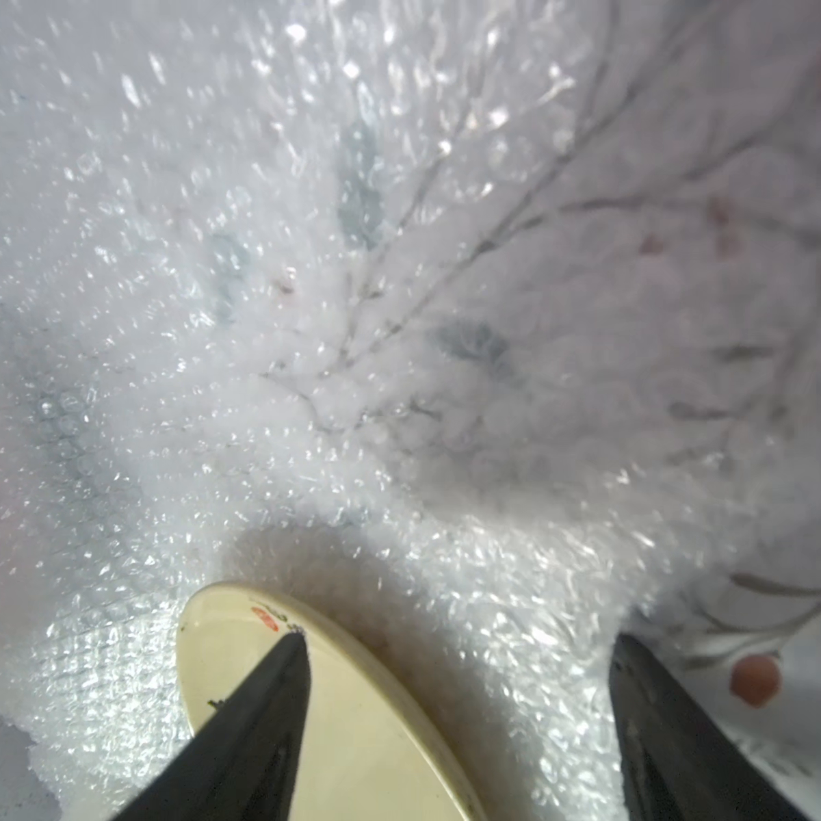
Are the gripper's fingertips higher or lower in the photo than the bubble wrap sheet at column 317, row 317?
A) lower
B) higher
A)
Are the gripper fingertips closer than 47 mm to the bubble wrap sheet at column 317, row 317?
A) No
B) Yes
A)
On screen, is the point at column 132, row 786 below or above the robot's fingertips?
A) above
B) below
B)
